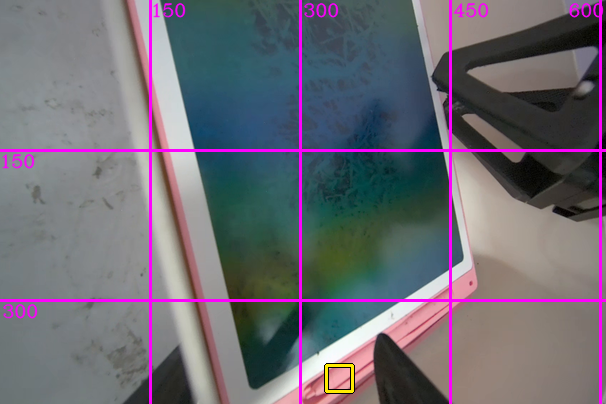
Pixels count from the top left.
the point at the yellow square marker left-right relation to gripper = right
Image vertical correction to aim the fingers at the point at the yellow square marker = down
